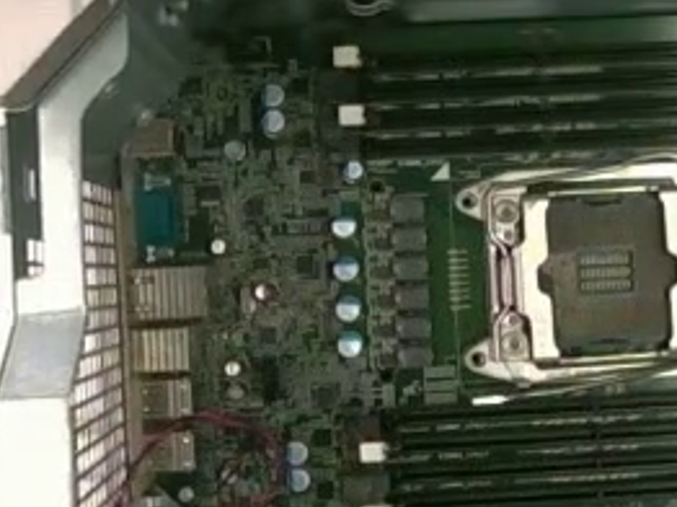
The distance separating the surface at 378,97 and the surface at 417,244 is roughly 2 inches.
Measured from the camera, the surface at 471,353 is 14 inches away.
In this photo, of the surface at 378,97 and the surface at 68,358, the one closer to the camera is the surface at 68,358.
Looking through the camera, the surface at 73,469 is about 8 inches away.
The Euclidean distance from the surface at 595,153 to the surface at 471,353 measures 3 inches.
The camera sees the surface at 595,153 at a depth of 14 inches.
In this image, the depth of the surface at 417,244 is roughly 14 inches.
